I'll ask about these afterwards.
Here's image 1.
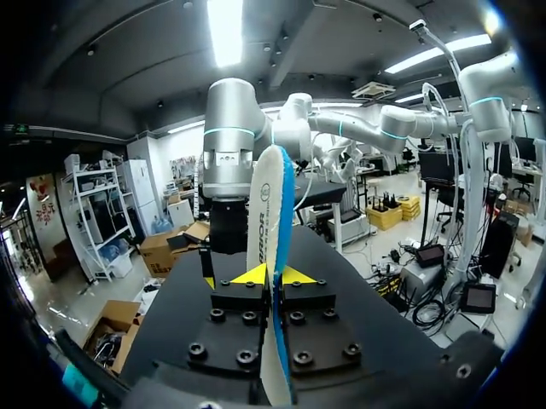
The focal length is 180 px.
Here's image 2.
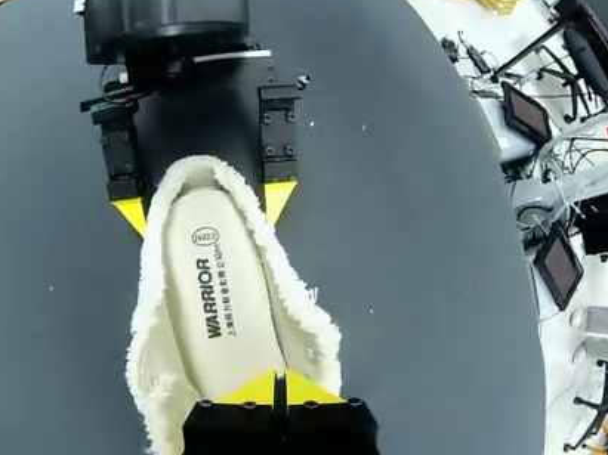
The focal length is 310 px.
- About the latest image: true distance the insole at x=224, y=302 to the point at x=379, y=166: 0.16 m
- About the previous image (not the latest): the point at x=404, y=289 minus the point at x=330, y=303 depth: 0.79 m
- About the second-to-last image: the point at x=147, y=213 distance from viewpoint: 3.38 m
